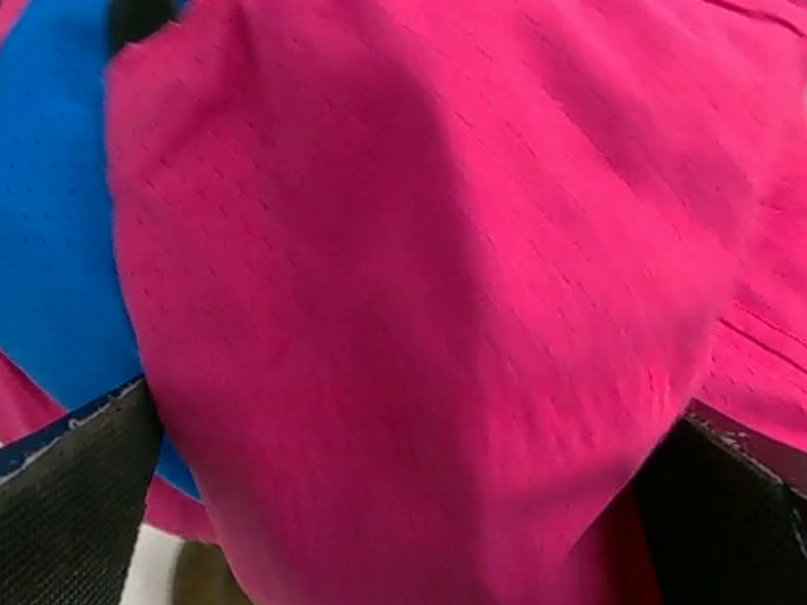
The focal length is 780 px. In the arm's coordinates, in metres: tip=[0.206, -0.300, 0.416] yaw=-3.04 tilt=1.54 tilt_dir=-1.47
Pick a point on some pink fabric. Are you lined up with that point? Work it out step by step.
Pink fabric: at (476, 201)
Going straight down, the gripper lands at: (387, 387)
Offset right in the picture: about 0.004 m
Offset up in the picture: about -0.007 m (measured in the arm's xy plane; from this camera angle, the point appears above the landing spot)
Picture right, in the arm's axes = (cos(yaw), sin(yaw)) = (cos(-3.04), sin(-3.04)) = (-0.995, -0.101)
Picture up, in the arm's axes = (-sin(yaw), cos(yaw)) = (0.101, -0.995)
Move = offset right * picture right + offset up * picture up = 0.004 * (-0.995, -0.101) + (-0.007) * (0.101, -0.995) = (-0.005, 0.007) m
Target = tip + move = (0.206, -0.300) + (-0.005, 0.007) = (0.201, -0.293) m
Distance to move = sqrt((-0.005)^2 + 0.007^2) = 0.009 m
Lined up (within 0.02 m)? 0.009 < 0.02, so yes
